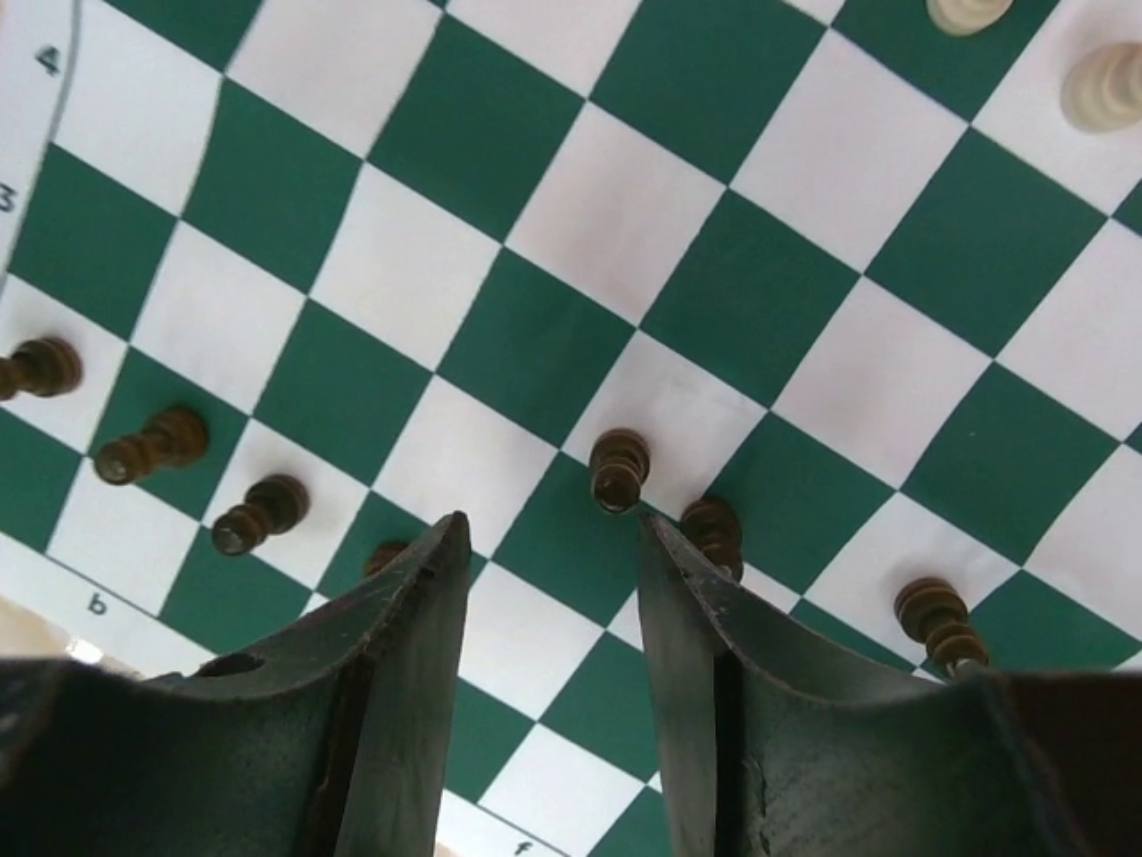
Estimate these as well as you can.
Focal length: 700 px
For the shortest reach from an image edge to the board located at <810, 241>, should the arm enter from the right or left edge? right
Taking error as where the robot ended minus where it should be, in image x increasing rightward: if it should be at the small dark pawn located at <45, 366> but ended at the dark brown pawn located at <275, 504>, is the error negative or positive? positive
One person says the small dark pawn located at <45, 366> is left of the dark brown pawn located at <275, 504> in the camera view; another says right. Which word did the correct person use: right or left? left
